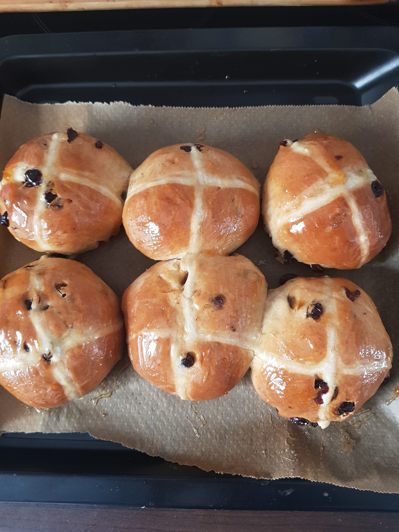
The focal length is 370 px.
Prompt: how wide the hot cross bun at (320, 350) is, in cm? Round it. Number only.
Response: 10

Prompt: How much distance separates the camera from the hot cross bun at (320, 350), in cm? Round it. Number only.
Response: 25

